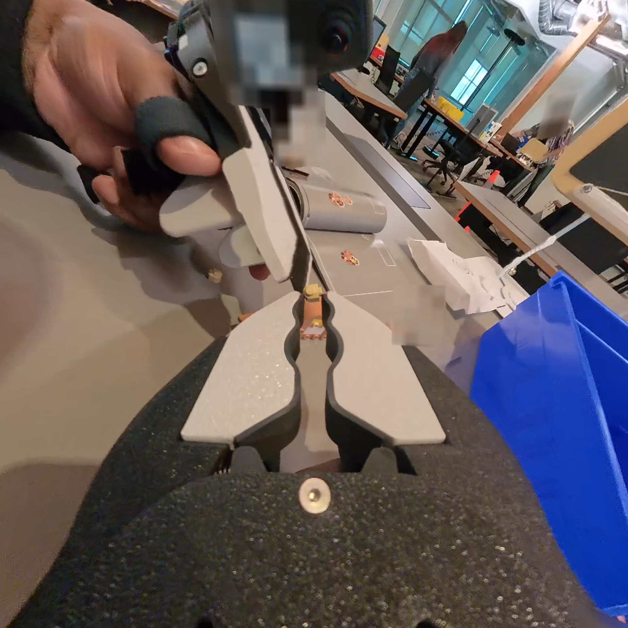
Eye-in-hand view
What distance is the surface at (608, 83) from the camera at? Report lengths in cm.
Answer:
495.1 cm.
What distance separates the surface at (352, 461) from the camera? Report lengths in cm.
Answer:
16.6 cm.
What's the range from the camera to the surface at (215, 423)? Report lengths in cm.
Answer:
6.6 cm.
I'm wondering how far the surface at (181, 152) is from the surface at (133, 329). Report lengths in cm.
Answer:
10.2 cm.
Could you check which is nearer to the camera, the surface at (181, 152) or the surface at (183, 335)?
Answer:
The surface at (181, 152).
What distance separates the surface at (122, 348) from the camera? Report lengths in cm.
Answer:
14.8 cm.
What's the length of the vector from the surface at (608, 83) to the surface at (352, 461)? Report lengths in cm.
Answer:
853.5 cm.
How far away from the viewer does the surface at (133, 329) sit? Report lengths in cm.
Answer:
15.7 cm.
